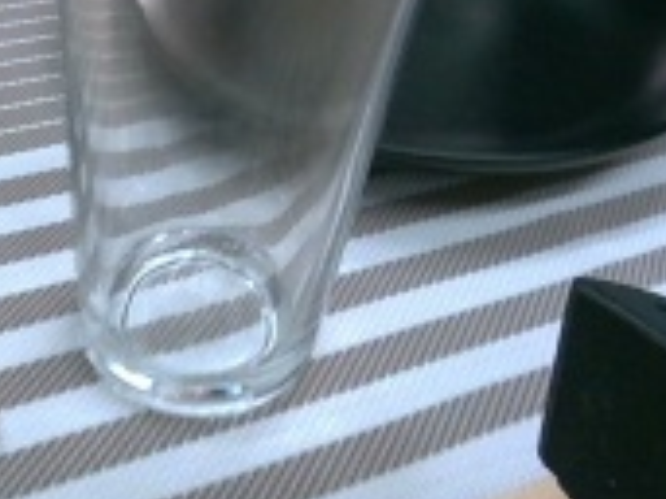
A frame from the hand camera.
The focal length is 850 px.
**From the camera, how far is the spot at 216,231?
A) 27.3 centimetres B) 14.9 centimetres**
B)

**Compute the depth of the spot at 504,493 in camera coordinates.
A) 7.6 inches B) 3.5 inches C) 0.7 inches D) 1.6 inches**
A)

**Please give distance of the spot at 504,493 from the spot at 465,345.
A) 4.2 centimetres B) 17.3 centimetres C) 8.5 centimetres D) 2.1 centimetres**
A)

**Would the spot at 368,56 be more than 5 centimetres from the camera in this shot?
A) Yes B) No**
A)

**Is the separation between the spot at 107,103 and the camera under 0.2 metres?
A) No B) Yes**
B)

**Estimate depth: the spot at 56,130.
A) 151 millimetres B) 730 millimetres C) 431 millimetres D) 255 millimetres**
D)

